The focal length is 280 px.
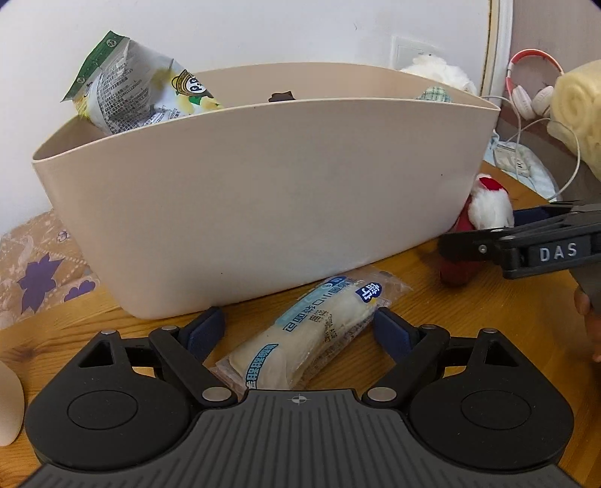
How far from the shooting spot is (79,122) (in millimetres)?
124

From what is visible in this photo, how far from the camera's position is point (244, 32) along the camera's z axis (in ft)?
0.88

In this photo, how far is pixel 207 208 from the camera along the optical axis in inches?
4.32

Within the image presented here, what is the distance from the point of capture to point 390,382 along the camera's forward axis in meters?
0.07

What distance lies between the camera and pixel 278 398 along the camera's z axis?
6.0 centimetres

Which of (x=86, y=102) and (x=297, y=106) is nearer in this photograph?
(x=297, y=106)

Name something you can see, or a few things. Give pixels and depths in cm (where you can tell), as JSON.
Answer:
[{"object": "beige bin", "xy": [263, 195], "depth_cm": 11.7}, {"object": "chip bag", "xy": [135, 94], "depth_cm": 11.5}, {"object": "clear-wrapped snack packet", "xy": [316, 330]}]

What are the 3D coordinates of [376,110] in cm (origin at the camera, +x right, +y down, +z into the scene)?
(3.2, -5.8, 10.5)

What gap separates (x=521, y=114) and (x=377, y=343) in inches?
27.82

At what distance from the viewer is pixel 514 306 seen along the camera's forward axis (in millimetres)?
168

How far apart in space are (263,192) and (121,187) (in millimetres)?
58

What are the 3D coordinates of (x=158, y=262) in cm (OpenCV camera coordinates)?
(-6.7, 0.7, 12.0)

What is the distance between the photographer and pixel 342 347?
0.15 metres

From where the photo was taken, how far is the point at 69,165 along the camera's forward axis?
71 millimetres

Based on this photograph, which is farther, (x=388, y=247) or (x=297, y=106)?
(x=388, y=247)

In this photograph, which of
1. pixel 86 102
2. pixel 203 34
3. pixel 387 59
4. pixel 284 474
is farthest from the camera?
pixel 387 59

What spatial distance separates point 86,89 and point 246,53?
24.4 cm

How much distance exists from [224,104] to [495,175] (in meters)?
0.40
